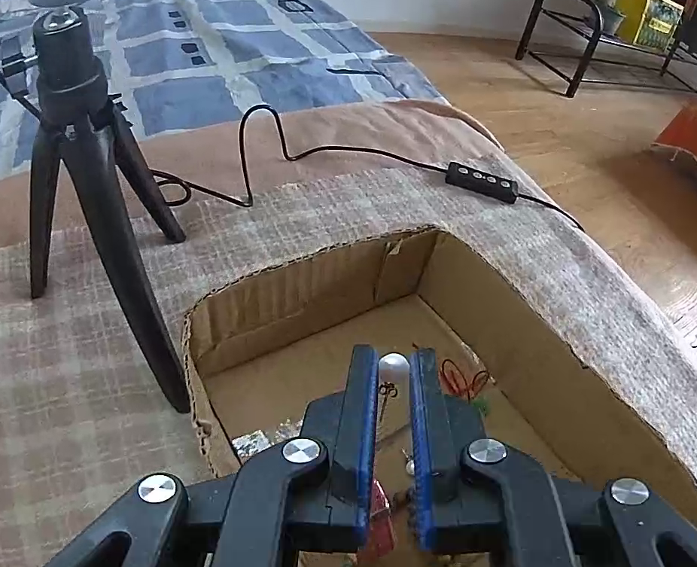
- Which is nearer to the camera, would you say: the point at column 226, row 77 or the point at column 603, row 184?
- The point at column 226, row 77 is nearer.
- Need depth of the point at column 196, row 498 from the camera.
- Around 2.9 inches.
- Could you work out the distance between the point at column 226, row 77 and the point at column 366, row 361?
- Estimated: 20.1 inches.
